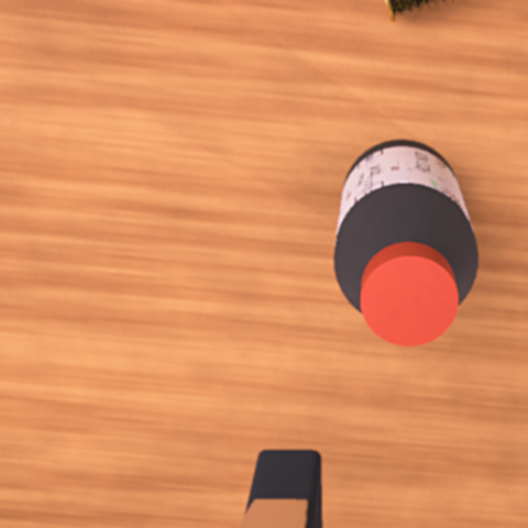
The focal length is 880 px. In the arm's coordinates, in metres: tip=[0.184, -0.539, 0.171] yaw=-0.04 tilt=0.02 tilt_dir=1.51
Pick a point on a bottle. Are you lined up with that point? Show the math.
Bottle: at (404, 242)
Where the gripper would land: (407, 202)
Offset right in the image ≈ -0.002 m
Offset up in the image ≈ -0.008 m
Image right, in the arm's axes = (cos(yaw), sin(yaw)) = (cos(-0.04), sin(-0.04)) = (0.999, -0.040)
Image up, in the arm's axes = (-sin(yaw), cos(yaw)) = (0.040, 0.999)
Move = offset right * image right + offset up * image up = -0.002 * (0.999, -0.040) + (-0.008) * (0.040, 0.999) = (-0.002, -0.008) m
Target = tip + move = (0.184, -0.539) + (-0.002, -0.008) = (0.182, -0.547) m
Length of the move = sqrt((-0.002)^2 + (-0.008)^2) = 0.008 m
Lined up (within 0.02 m)? 0.008 < 0.02, so yes
